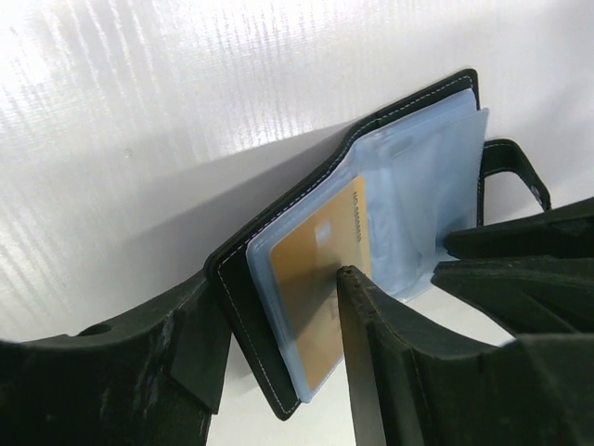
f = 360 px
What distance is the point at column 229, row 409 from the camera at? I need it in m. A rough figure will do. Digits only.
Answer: 0.18
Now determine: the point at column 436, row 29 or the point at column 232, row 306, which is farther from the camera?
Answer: point at column 436, row 29
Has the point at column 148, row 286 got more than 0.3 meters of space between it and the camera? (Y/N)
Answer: N
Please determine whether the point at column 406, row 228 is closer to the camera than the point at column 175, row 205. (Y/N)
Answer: N
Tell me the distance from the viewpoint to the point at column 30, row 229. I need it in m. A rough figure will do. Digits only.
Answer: 0.12
